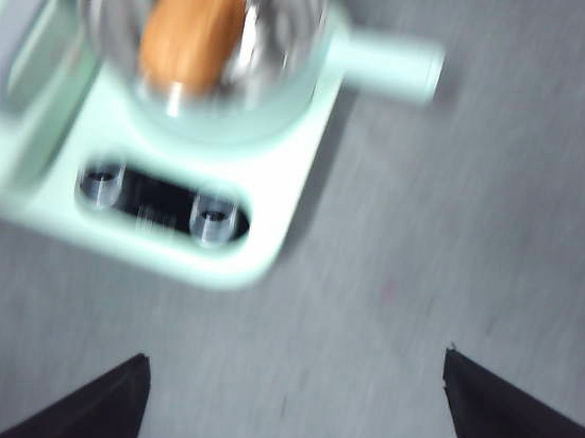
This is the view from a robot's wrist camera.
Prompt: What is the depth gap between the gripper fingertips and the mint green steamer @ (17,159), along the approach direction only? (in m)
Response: 0.230 m.

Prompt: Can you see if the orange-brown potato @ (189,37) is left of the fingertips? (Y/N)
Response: Y.

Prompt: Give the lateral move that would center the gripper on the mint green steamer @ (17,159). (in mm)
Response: 193 mm to the left.

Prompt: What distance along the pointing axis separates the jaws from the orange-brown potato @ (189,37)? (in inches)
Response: 8.8 in.

